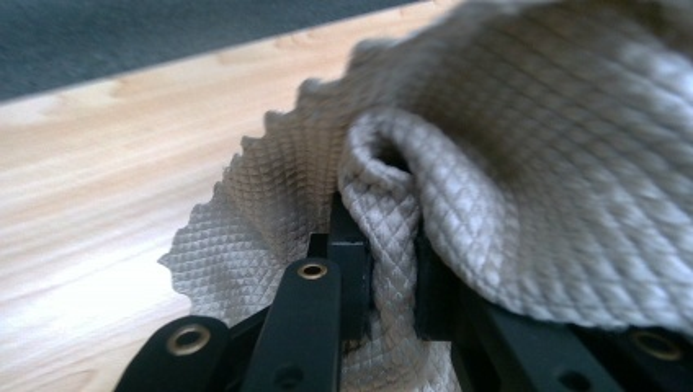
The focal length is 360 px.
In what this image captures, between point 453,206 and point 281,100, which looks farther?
point 281,100

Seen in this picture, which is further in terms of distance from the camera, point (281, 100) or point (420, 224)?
point (281, 100)

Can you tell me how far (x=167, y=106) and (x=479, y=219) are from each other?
0.23 meters

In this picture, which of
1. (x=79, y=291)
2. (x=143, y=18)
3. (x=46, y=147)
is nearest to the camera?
(x=79, y=291)

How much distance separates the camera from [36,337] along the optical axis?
173 millimetres

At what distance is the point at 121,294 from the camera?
0.615ft

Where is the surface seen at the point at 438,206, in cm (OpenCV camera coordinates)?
(1.8, 0.2, 7.1)

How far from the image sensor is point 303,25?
1140mm

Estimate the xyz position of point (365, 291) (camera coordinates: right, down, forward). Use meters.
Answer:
(0.004, 0.021, 0.079)

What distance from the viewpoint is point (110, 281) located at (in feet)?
0.62

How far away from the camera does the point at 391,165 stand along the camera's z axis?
0.265 feet

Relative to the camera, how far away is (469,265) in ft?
0.22

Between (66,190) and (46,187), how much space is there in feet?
0.03

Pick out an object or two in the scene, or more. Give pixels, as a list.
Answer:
- cloth (523,164)

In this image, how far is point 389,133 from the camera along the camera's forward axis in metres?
0.08

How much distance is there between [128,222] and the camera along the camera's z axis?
20.3 centimetres

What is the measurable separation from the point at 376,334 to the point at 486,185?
0.04 metres

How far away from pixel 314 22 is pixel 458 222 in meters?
1.24
